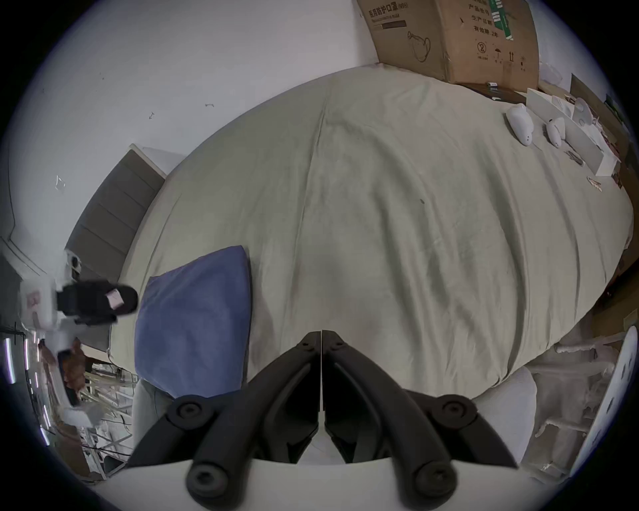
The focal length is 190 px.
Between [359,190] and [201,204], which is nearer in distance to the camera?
[359,190]

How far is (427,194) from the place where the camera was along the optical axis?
0.175 meters

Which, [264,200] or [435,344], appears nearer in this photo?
[435,344]

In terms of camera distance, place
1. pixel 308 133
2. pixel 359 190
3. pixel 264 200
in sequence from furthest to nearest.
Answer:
pixel 308 133, pixel 264 200, pixel 359 190

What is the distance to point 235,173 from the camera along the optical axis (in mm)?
368

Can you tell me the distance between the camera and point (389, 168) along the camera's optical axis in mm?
210

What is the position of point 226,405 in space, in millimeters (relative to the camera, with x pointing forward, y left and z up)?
(43, 29, -47)

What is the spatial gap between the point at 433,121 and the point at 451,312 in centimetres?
30.8

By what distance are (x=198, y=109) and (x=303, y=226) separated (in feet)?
3.675

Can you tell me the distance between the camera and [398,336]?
0.131m

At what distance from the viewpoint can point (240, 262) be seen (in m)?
0.213

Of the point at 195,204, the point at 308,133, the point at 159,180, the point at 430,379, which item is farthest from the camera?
the point at 159,180

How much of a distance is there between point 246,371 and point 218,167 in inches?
19.96

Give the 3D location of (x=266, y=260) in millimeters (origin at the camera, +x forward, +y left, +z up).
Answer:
(214, 61, -5)

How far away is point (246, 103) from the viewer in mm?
748

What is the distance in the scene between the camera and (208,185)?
40.5 cm

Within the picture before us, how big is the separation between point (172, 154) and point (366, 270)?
139.0 centimetres

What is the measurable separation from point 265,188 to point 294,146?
11.4cm

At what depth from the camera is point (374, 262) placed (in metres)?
0.166

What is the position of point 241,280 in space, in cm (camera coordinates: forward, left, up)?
(20.3, 8.8, -2.8)

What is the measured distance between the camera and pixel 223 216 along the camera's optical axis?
0.989 feet

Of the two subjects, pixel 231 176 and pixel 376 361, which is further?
pixel 231 176

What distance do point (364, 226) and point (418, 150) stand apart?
0.478 ft
